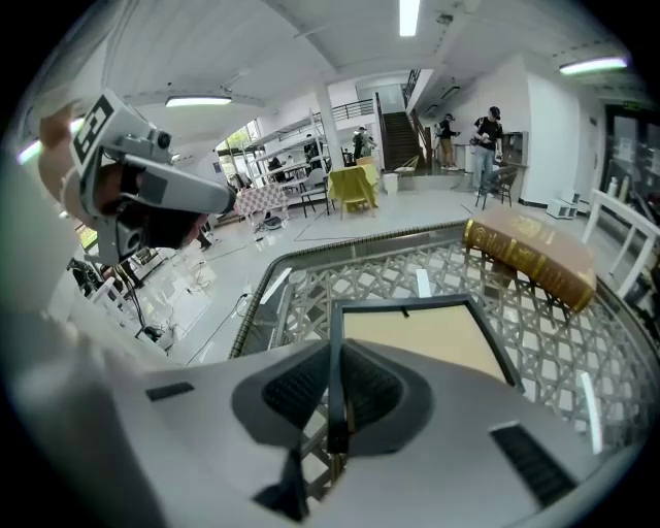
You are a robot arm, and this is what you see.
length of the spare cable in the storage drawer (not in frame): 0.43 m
Query: How far into the scene is the point at x=326, y=208, counting from the camera?
Result: around 2.96m
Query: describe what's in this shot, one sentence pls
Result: A gripper holds the edge of a dark frame over a patterned glass-topped table, with another robot arm at left and people, tables and a staircase in the bright room behind.
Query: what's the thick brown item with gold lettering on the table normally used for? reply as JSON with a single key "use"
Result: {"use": "reading"}
Query: Distance of the white strip at x=421, y=283 from the lens?
Result: around 0.21m
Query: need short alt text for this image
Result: Gripper holding a frame over a patterned table
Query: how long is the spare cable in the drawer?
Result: The spare cable is 0.43 m long.
